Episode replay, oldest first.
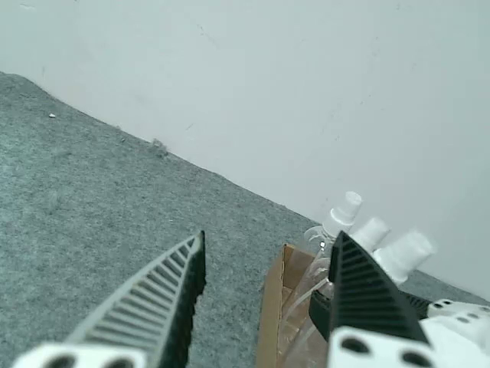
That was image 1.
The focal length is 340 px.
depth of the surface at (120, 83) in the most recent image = 62.9 cm
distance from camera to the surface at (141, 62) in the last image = 60.2 cm
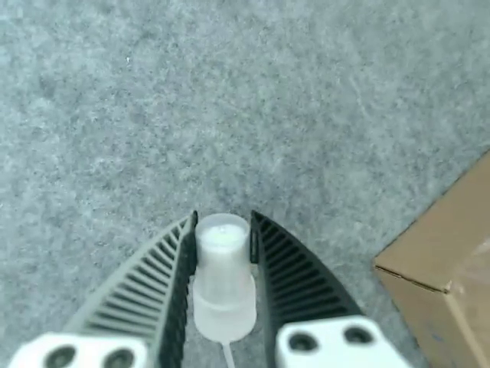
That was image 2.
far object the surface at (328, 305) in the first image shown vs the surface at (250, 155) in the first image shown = the surface at (250, 155) in the first image shown
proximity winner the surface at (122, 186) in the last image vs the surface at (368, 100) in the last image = the surface at (122, 186) in the last image
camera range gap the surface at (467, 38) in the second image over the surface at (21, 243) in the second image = 9.5 cm
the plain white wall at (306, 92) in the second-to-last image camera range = 54.5 cm
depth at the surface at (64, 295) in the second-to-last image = 30.8 cm
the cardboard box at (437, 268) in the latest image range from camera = 20.1 cm
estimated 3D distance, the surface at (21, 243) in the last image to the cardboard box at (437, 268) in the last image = 22.9 cm
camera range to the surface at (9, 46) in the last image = 17.8 cm
